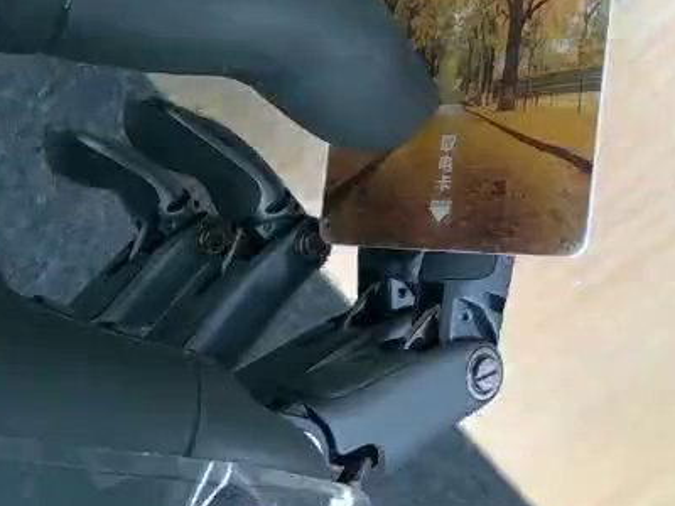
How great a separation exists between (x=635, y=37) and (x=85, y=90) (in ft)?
2.956

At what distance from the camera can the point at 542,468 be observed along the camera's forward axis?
0.792ft

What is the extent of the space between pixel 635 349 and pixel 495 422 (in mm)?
51

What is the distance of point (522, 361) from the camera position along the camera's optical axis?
22.8 cm

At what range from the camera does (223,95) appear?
0.224m

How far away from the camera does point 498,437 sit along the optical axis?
23.8cm

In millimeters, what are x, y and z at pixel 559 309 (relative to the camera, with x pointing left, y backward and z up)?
(-69, -222, -18)

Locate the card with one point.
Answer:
(503, 17)

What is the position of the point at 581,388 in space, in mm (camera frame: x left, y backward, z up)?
(-79, -231, -44)

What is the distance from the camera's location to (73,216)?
105.4 cm

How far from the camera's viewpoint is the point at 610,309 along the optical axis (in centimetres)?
22.1

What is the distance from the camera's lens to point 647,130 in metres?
0.202

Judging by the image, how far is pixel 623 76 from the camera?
0.646ft

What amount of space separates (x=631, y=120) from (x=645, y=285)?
2.06 inches
